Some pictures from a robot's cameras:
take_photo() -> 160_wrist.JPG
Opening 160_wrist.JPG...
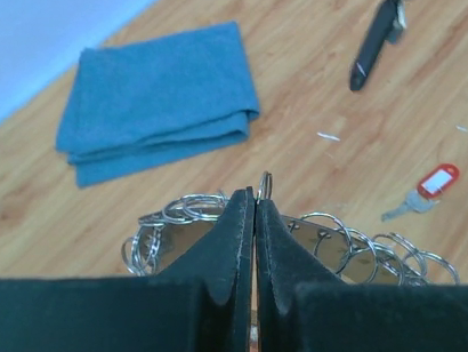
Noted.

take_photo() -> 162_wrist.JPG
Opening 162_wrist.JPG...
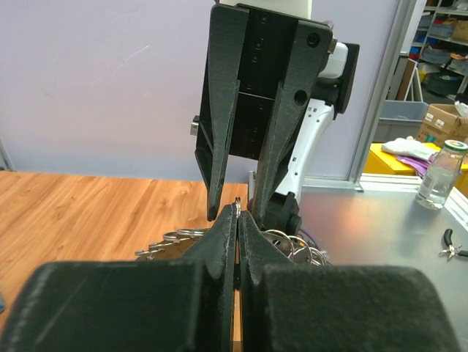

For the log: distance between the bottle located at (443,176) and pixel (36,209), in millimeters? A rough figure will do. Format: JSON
{"answer_mm": 962}
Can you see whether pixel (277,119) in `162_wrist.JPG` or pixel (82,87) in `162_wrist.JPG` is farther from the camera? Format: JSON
{"answer": "pixel (82,87) in `162_wrist.JPG`"}
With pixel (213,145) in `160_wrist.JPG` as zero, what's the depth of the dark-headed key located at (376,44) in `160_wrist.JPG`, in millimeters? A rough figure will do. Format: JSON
{"answer_mm": -335}
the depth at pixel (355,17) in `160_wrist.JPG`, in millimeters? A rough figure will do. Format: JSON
{"answer_mm": 599}
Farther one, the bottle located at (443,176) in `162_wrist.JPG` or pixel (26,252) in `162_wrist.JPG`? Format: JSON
{"answer": "bottle located at (443,176) in `162_wrist.JPG`"}
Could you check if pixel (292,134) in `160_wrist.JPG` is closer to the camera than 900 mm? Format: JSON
{"answer": true}
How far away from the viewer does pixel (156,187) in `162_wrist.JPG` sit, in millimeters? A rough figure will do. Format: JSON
{"answer_mm": 747}
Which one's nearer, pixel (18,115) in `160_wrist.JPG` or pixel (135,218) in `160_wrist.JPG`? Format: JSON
{"answer": "pixel (135,218) in `160_wrist.JPG`"}
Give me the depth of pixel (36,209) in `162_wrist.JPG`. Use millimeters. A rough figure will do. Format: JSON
{"answer_mm": 650}
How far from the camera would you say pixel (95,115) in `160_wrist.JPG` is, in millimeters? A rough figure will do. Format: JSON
{"answer_mm": 576}
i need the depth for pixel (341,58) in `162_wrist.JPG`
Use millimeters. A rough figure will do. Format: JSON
{"answer_mm": 465}
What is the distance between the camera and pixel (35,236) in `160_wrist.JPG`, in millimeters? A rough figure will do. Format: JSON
{"answer_mm": 522}
